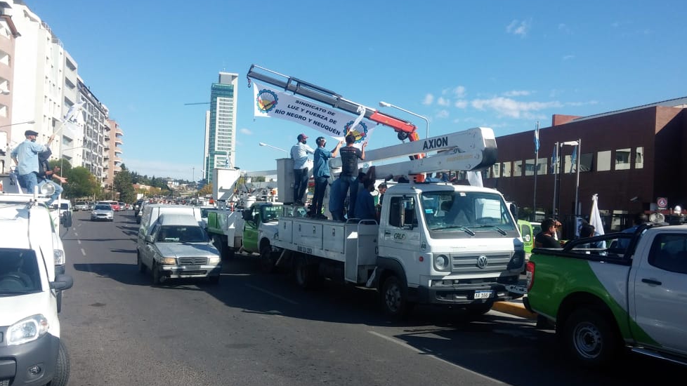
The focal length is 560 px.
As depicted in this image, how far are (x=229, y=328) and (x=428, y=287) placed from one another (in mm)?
3212

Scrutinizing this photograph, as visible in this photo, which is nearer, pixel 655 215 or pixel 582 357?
pixel 582 357

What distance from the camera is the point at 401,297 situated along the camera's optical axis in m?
9.46

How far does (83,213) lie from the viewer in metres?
70.4

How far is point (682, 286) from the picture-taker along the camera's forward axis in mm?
5864

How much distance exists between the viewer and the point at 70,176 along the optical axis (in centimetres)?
6596

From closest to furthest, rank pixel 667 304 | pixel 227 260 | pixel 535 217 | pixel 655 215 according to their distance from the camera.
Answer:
pixel 667 304, pixel 655 215, pixel 227 260, pixel 535 217

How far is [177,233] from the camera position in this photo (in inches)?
579

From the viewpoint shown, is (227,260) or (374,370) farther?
(227,260)

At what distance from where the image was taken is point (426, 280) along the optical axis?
29.0 ft

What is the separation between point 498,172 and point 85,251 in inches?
1346

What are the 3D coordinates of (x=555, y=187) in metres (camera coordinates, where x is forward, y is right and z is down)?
(32.72, 12.37, -0.35)

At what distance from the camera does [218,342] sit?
26.0ft

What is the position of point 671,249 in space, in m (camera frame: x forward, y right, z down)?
(6.23, 3.64, 0.63)

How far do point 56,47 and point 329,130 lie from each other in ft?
226

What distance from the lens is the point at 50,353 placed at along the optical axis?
5010mm

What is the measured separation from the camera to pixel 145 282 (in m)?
14.1

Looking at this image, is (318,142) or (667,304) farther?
(318,142)

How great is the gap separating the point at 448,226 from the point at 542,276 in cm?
199

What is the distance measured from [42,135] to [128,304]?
62763 mm

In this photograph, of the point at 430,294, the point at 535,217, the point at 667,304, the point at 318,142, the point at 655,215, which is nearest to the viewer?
the point at 667,304

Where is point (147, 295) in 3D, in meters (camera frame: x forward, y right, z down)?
(12.04, -4.25, 2.22)

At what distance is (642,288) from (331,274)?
661cm
